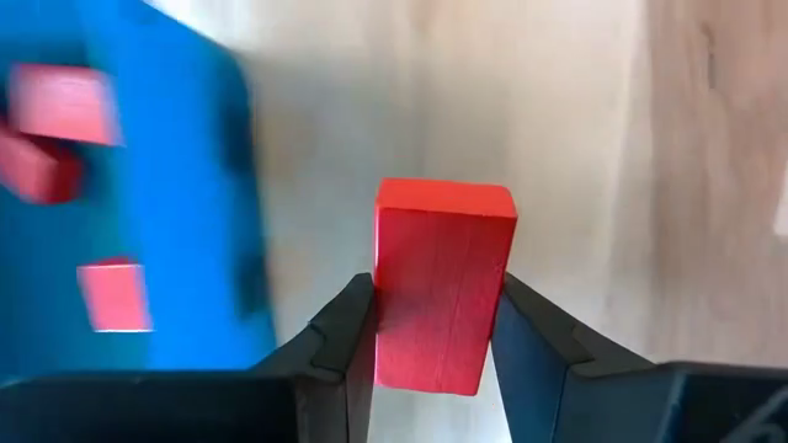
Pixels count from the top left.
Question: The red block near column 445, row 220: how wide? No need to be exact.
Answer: That'd be about 1 inch.

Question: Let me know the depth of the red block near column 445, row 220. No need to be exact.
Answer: Somewhere near 3 inches.

